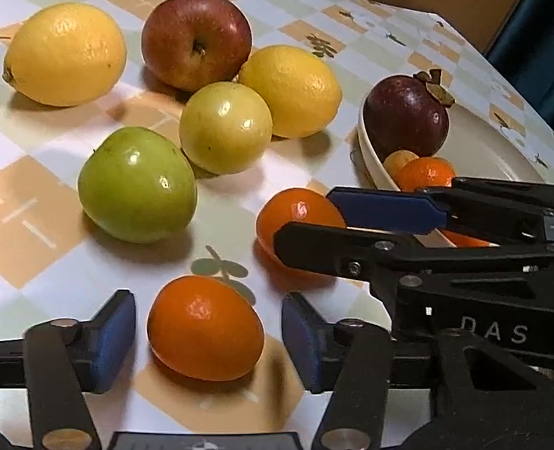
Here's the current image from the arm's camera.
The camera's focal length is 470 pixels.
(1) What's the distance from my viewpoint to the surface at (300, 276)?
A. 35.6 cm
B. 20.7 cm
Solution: B. 20.7 cm
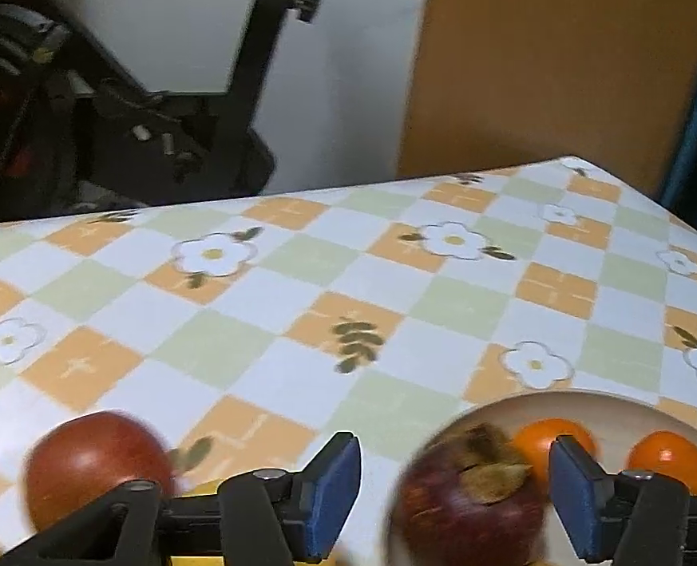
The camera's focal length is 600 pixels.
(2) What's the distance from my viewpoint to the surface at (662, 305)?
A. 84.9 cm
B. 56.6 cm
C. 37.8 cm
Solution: C. 37.8 cm
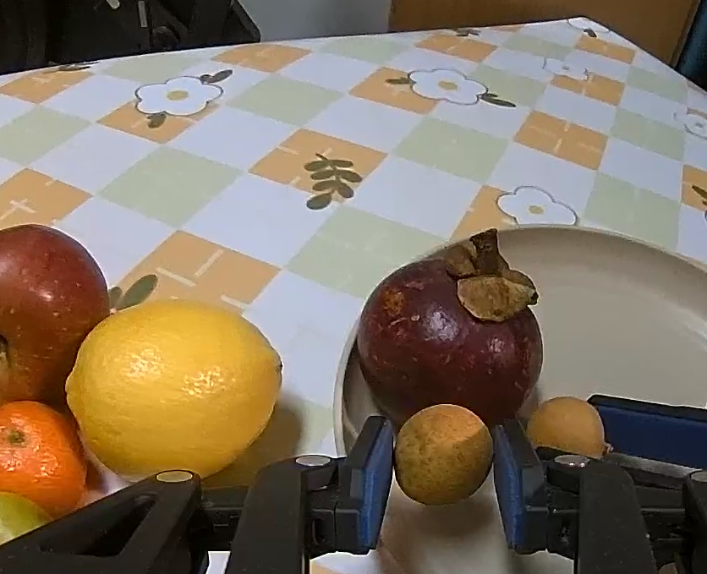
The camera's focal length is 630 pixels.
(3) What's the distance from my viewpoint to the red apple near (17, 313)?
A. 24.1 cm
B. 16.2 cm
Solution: B. 16.2 cm
